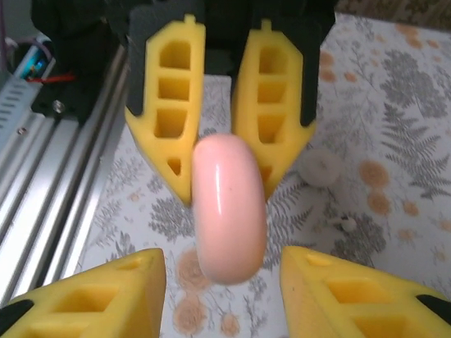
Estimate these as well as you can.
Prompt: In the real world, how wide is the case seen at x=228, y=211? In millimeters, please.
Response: 22 millimeters, roughly.

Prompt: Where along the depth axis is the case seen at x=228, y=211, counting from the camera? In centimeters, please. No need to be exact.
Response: I'd say 9 centimeters.

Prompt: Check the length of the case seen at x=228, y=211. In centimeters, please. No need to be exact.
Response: I'd say 4 centimeters.

